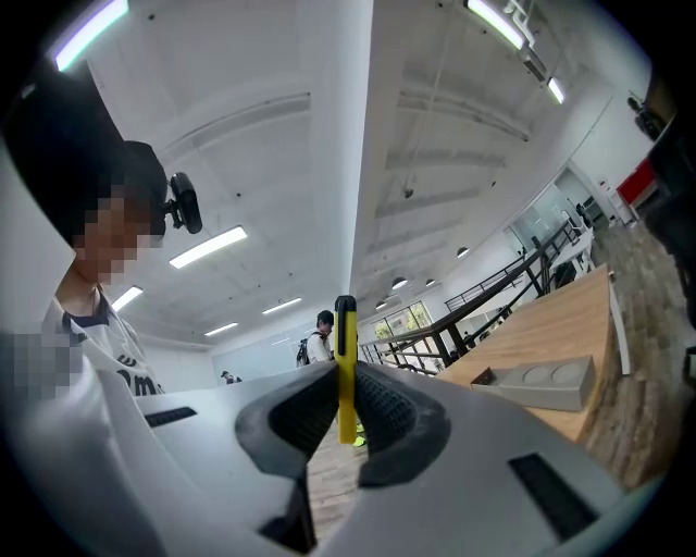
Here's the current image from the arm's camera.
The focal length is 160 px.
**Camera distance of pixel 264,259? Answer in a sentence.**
Its depth is about 3.82 m.

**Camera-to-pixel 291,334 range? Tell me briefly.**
Close to 5.69 m.

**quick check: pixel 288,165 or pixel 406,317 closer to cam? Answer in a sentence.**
I'd say pixel 288,165.

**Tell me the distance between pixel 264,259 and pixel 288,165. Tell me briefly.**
Approximately 2.41 m.

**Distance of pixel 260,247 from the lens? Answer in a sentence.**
The depth is 3.40 m.

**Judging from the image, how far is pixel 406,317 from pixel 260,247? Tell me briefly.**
Roughly 7.68 m.

